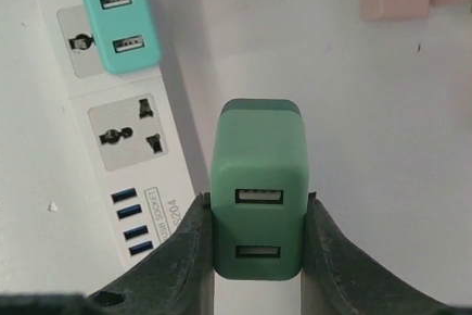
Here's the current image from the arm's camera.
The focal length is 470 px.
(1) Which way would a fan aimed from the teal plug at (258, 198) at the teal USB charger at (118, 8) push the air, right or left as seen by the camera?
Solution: Left
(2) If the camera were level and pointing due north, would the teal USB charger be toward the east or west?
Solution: West
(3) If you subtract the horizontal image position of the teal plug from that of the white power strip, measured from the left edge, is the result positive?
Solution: No
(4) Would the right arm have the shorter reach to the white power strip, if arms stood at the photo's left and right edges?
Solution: No
